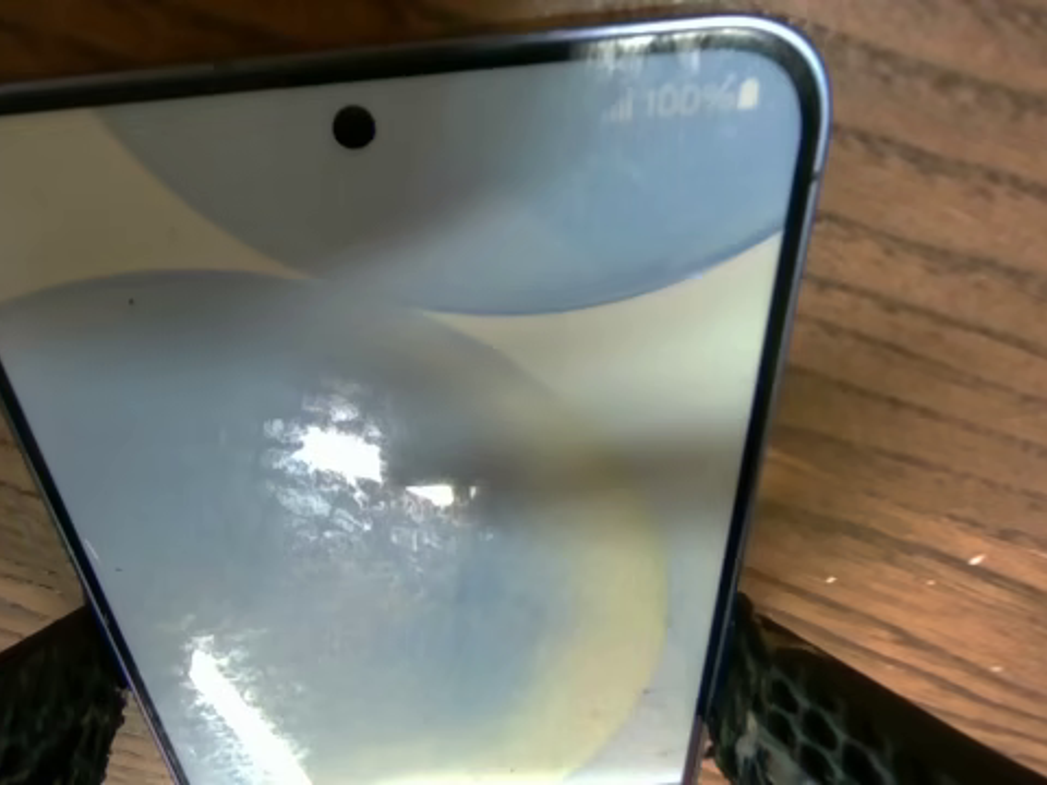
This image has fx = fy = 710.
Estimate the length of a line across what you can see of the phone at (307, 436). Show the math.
Real size ≈ 7.7 cm
Edges: (29, 463), (773, 391)
Apparent size = sqrt((773 - 29)^2 + (463 - 391)^2) = 747 px
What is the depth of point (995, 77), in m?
0.06
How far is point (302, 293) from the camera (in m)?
0.06
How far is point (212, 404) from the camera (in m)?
0.07
